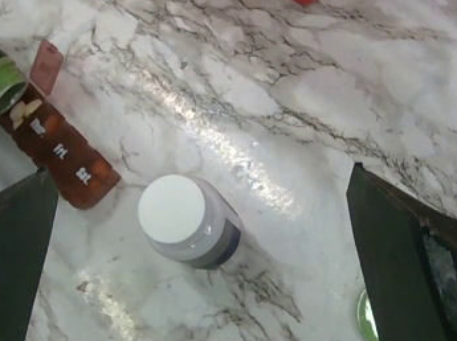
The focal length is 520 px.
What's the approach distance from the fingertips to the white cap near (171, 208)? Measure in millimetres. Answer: 65
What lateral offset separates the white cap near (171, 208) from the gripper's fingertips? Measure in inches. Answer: left: 0.8
